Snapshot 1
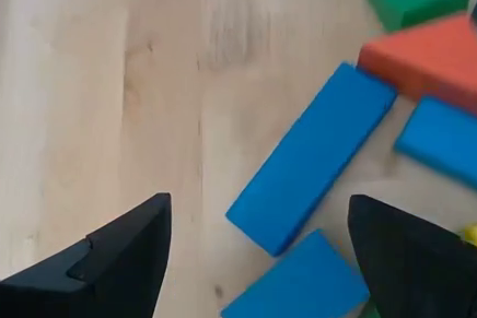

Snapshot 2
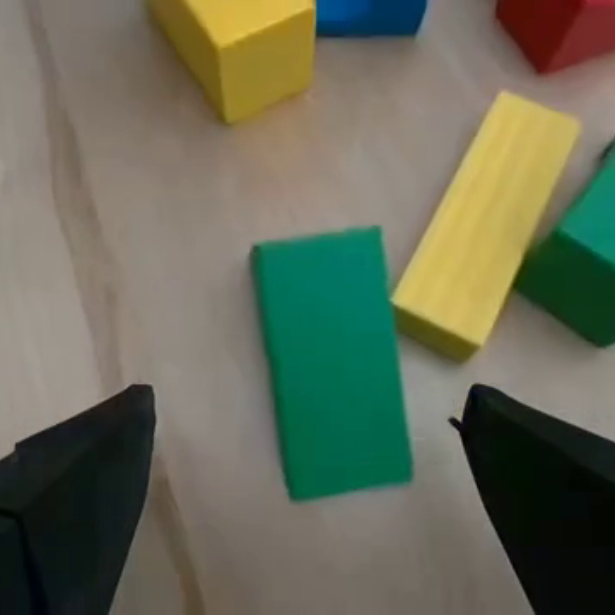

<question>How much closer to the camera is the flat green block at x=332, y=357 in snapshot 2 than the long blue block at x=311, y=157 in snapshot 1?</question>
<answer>2.8 centimetres</answer>
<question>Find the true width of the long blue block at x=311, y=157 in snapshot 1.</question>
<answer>2.9 centimetres</answer>
